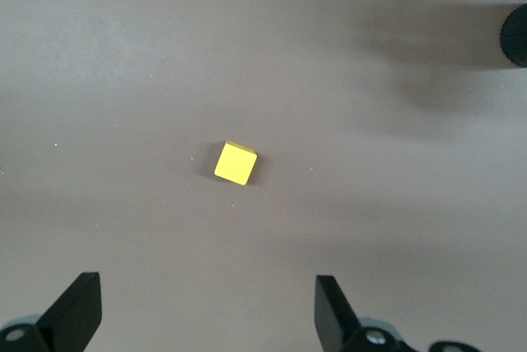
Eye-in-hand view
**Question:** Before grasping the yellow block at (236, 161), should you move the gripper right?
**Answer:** Yes.

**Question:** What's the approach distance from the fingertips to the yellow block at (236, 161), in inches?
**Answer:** 14.9 inches from the fingertips.

